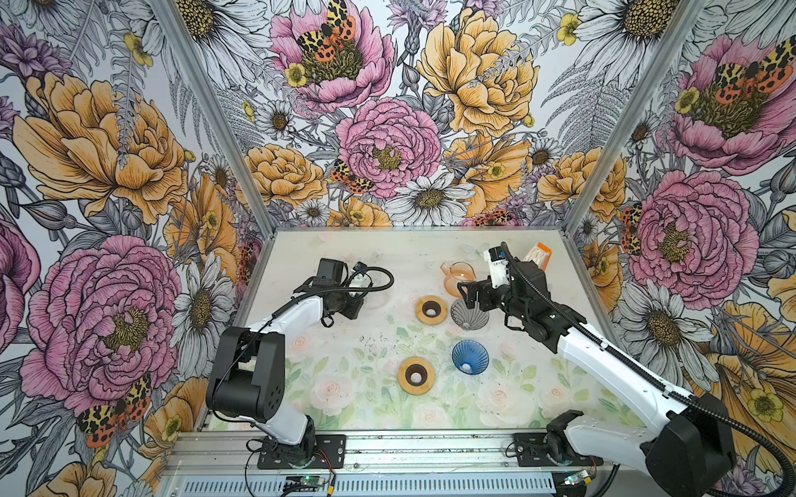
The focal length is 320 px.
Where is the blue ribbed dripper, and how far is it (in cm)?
(470, 357), 88.3 cm
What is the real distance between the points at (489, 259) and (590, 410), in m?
0.493
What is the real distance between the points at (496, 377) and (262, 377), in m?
0.635
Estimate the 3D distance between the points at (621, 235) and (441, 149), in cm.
63.0
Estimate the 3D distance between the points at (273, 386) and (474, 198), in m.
0.930
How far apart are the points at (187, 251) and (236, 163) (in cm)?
35.1
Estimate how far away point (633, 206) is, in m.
0.934
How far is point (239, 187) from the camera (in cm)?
107.1
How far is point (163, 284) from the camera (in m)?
0.732
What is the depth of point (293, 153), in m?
1.028
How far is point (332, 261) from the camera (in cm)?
75.0
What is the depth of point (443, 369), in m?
0.887
